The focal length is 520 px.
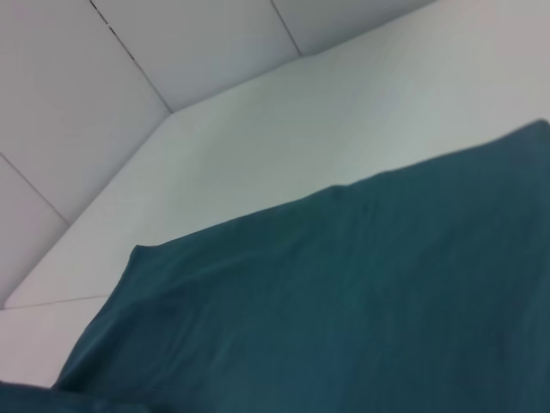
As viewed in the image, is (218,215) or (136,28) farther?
(136,28)

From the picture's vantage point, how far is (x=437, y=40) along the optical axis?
737mm

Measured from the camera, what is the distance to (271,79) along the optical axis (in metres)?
1.028

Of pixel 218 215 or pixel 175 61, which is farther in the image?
pixel 175 61

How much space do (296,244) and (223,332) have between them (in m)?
0.114

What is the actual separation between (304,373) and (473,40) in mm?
502

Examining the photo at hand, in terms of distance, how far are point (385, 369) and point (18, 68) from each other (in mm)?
910

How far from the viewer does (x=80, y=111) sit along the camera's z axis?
42.15 inches

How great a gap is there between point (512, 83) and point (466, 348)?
33.2 cm

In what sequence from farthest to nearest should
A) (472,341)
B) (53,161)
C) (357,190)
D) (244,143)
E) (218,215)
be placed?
(53,161) > (244,143) > (218,215) > (357,190) > (472,341)

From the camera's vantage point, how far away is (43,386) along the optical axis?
581mm

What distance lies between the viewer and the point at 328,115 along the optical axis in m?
0.741

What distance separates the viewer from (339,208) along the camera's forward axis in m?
0.536

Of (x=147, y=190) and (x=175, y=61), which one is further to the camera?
(x=175, y=61)

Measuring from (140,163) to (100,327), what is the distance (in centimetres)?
54.6

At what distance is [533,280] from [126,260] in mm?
545

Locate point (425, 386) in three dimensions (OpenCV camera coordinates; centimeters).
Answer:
(8.9, 10.9, 32.2)

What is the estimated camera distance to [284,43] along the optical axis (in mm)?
1004

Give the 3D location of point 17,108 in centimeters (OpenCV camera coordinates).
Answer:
(-48.1, -18.4, 96.6)

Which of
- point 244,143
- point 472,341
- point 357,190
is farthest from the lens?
point 244,143

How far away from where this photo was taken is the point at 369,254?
1.493 feet

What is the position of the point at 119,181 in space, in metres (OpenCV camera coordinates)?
(-0.330, -0.056, 1.074)

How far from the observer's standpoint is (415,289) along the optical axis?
39.4cm
